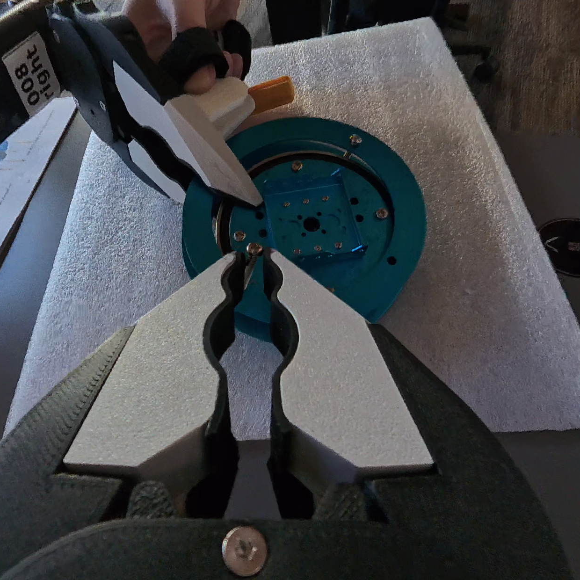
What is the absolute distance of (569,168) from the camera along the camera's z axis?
22.2 cm

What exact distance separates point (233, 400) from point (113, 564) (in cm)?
13.6

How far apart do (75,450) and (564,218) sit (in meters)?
0.24

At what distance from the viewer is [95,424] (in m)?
0.07

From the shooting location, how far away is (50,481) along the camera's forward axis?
0.06 metres

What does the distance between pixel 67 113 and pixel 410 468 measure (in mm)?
377

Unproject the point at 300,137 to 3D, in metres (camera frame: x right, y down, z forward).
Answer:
(0.004, -0.083, 0.206)

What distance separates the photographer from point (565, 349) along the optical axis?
17.7cm

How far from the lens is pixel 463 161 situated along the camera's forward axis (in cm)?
23.1

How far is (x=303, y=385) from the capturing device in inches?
3.14

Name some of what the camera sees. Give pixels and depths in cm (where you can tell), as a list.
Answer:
- teal disc assembly (391,228): 19.1 cm
- thin metal screw (254,249)
- square teal bracket (313,223): 19.2 cm
- white foam mat (464,140): 23.9 cm

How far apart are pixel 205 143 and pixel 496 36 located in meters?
1.61

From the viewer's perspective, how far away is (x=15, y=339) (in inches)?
8.42

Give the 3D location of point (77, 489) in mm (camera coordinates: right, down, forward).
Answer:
(-35, 32, 58)

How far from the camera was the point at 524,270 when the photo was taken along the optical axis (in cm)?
19.6
